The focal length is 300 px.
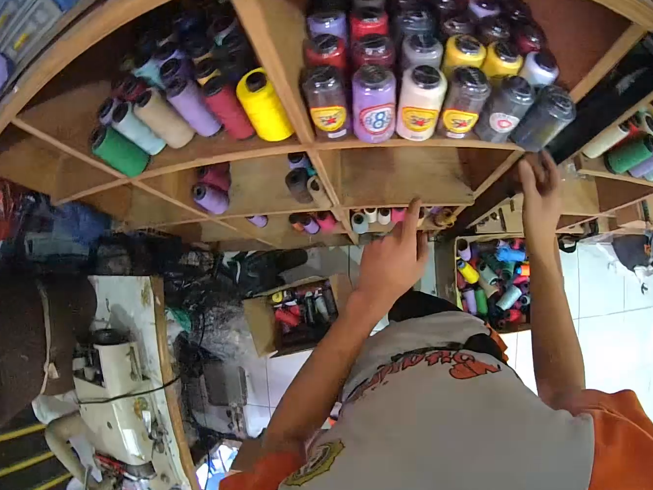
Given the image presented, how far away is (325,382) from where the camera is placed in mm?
339

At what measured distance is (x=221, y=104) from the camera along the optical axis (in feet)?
1.066

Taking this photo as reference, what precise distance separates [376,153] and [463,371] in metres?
0.520

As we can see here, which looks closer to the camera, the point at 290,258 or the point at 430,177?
the point at 430,177

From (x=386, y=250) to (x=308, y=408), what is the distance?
0.726 feet

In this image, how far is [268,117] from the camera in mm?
336

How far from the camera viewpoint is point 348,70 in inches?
10.73

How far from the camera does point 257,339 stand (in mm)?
1083

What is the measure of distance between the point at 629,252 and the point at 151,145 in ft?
6.670

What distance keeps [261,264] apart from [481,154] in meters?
1.074

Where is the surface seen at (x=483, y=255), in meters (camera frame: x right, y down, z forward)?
(0.598, 0.038, 1.042)

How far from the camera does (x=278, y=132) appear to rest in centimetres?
36.3

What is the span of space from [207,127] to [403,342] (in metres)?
0.419

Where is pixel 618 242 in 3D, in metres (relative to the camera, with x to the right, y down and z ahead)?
(1.624, -0.036, 1.091)

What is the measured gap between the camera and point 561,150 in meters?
0.442

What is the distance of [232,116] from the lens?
0.352 m

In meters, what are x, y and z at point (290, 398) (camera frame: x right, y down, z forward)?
(-0.052, 0.194, 0.348)

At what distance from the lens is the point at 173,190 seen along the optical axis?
617 mm

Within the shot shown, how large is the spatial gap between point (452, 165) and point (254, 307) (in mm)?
849
